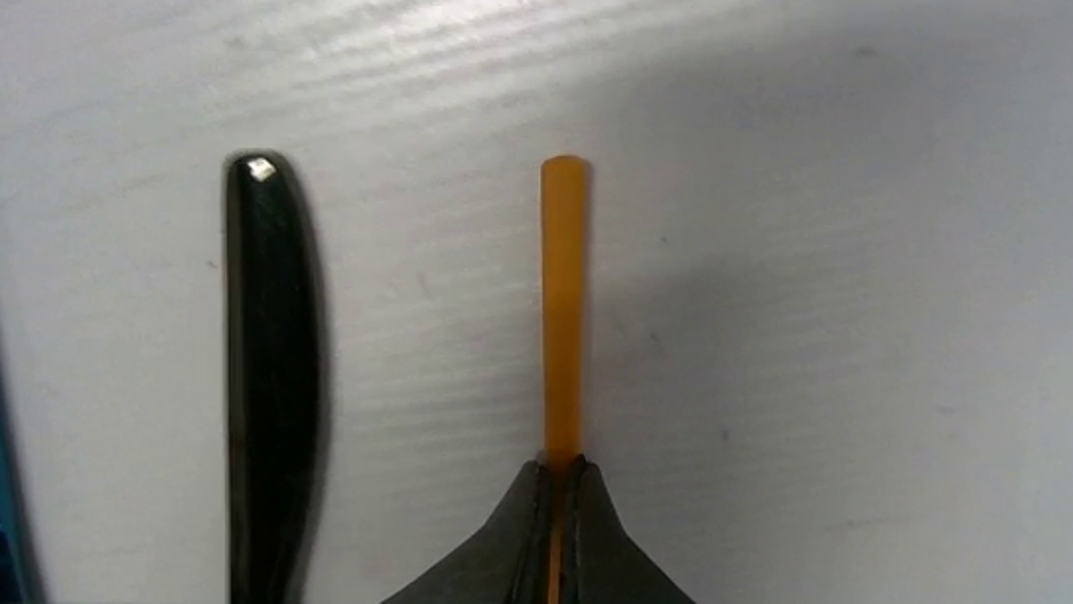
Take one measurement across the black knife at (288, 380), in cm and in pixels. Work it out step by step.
True size ≈ 1.8 cm
Endpoints: (227, 381), (323, 380)
Size in the image = √((323 − 227)² + (381 − 380)²) = 96 px
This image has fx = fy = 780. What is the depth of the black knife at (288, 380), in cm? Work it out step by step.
Depth = focal length × true size ÷ size in the image = 780 × 1.8 ÷ 96 = 14.6 cm
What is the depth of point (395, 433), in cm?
14.8
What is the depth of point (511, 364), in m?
0.141
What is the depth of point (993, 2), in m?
0.116
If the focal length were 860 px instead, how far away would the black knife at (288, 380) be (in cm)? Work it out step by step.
Depth = focal length × true size ÷ size in the image = 860 × 1.8 ÷ 96 = 16.1 cm
